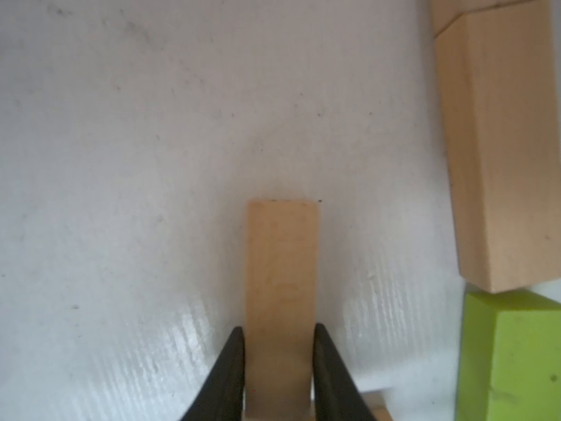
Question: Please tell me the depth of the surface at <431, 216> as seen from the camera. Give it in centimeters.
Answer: 10.2 cm.

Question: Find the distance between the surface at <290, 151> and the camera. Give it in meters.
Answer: 0.094 m.

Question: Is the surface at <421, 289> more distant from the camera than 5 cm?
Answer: Yes.

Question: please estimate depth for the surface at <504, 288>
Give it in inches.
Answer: 3.5 in.

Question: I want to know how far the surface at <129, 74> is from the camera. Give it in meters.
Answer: 0.085 m.

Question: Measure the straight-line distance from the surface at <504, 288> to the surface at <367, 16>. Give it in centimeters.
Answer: 10.7 cm.

